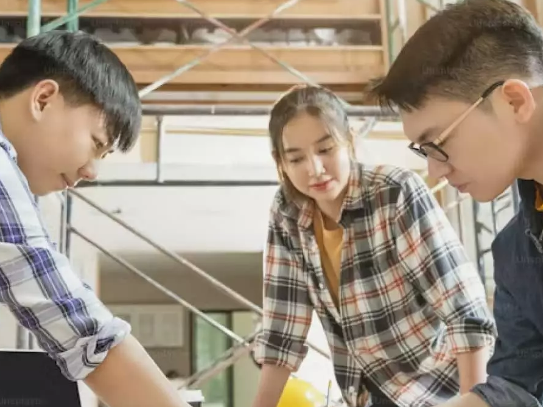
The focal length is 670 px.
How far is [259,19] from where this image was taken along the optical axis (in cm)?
253

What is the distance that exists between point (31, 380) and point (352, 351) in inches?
23.2

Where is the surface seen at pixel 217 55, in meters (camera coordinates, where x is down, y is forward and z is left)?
(-0.55, 2.50, 0.20)

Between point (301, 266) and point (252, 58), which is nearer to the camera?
point (301, 266)

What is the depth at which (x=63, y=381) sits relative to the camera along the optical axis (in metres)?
1.07

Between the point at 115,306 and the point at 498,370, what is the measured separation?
2.84m

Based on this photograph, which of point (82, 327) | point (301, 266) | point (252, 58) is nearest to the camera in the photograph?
point (82, 327)

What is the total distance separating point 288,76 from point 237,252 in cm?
75

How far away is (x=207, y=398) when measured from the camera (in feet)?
11.9

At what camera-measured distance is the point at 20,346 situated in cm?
193

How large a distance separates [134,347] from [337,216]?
69cm

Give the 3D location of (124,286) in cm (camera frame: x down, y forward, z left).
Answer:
(42, 331, 75)

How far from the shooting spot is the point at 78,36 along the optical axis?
2.90 feet

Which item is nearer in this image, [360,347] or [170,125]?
[360,347]

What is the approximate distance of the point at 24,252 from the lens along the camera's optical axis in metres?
0.62

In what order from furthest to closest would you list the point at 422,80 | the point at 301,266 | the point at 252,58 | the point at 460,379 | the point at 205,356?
the point at 205,356, the point at 252,58, the point at 301,266, the point at 460,379, the point at 422,80

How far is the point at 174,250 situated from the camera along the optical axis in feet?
8.96

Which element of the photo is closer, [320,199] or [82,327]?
[82,327]

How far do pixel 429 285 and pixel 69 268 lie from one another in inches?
27.7

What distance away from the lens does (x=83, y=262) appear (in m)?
2.63

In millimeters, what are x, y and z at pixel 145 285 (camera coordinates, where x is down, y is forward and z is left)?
(419, 3337, 644)

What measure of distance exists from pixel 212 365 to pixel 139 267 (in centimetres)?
110

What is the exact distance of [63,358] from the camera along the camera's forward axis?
631 millimetres
